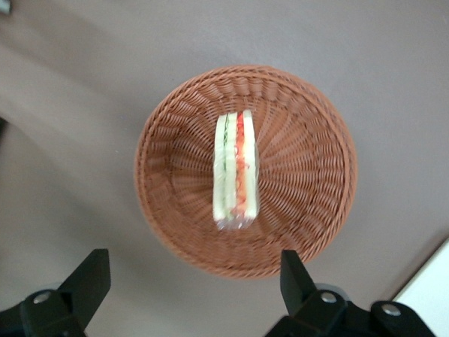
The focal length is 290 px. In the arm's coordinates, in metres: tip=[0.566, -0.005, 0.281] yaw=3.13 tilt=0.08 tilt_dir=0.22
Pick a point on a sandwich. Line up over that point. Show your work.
Sandwich: at (236, 171)
Going straight down, the gripper lands at: (220, 176)
Offset right in the image ≈ 0.020 m
Offset up in the image ≈ 0.006 m
Image right, in the arm's axes = (cos(yaw), sin(yaw)) = (cos(3.13), sin(3.13)) = (-1.000, 0.012)
Image up, in the arm's axes = (-sin(yaw), cos(yaw)) = (-0.012, -1.000)
Move = offset right × image right + offset up × image up = 0.020 × (-1.000, 0.012) + 0.006 × (-0.012, -1.000) = (-0.020, -0.006) m
New position = tip + move = (0.566, -0.005) + (-0.020, -0.006) = (0.546, -0.011) m
Length of the move = √((-0.020)² + (-0.006)²) = 0.021 m
Lined up already (within 0.02 m)? 0.021 ≥ 0.02, so no
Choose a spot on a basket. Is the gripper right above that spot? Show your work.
Basket: at (306, 165)
Going straight down, the gripper lands at: (220, 176)
Offset right in the image ≈ 0.118 m
Offset up in the image ≈ -0.004 m
Image right, in the arm's axes = (cos(yaw), sin(yaw)) = (cos(3.13), sin(3.13)) = (-1.000, 0.012)
Image up, in the arm's axes = (-sin(yaw), cos(yaw)) = (-0.012, -1.000)
Move = offset right × image right + offset up × image up = 0.118 × (-1.000, 0.012) + (-0.004) × (-0.012, -1.000) = (-0.118, 0.005) m
New position = tip + move = (0.566, -0.005) + (-0.118, 0.005) = (0.448, 0.000) m
Length of the move = √((-0.118)² + 0.005²) = 0.118 m
Lined up (within 0.02 m)? 0.118 ≥ 0.02, so no
